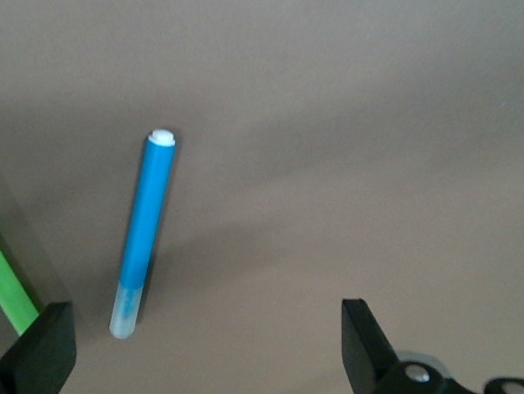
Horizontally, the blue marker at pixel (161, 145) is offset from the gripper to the left.
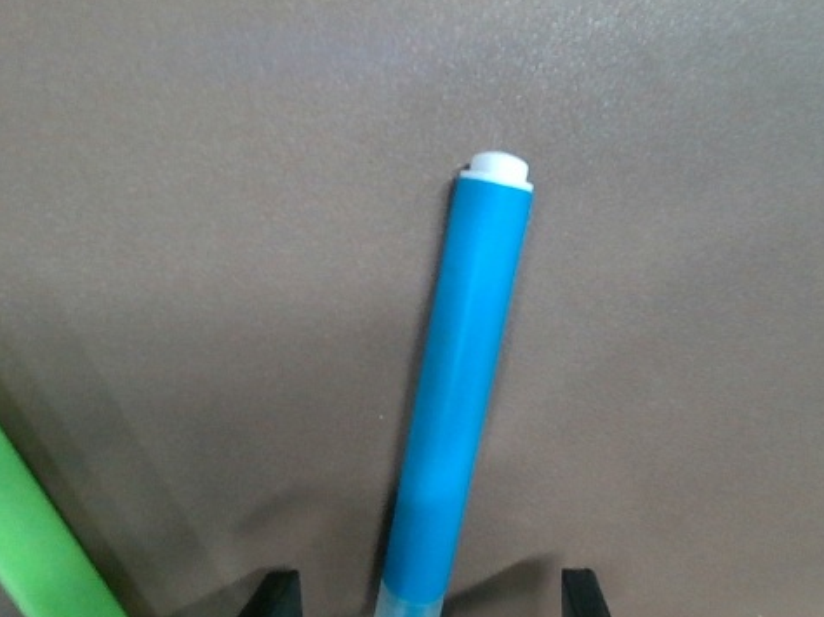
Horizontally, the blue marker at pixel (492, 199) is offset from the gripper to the right.
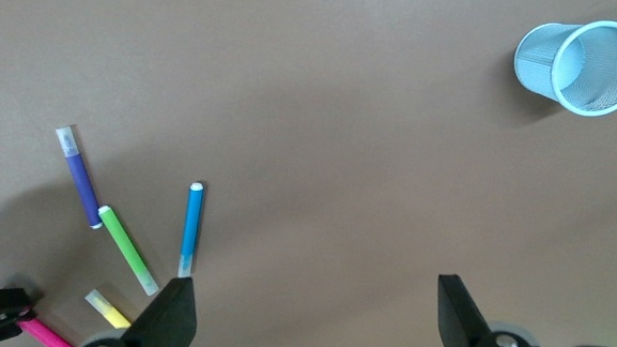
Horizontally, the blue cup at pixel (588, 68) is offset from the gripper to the right.
